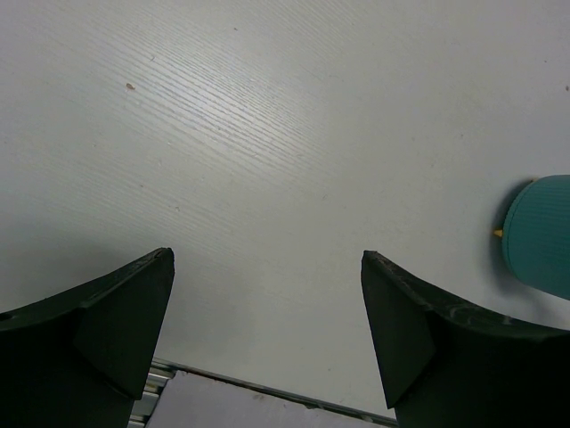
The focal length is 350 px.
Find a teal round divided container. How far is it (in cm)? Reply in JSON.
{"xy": [537, 222], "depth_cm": 38.5}
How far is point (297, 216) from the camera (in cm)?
34.5
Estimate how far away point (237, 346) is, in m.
0.342
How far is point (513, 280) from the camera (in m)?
0.470
